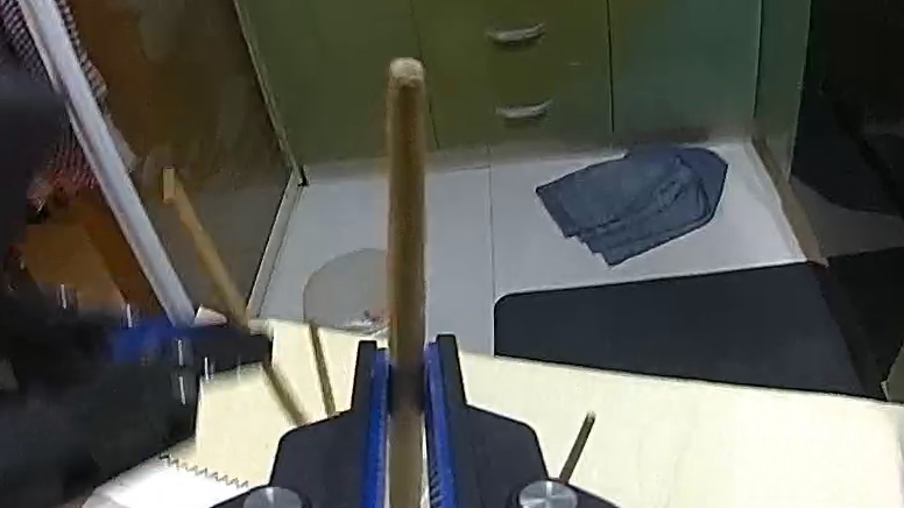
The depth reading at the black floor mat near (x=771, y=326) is 134.6 cm.
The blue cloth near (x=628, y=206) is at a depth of 173.8 cm.
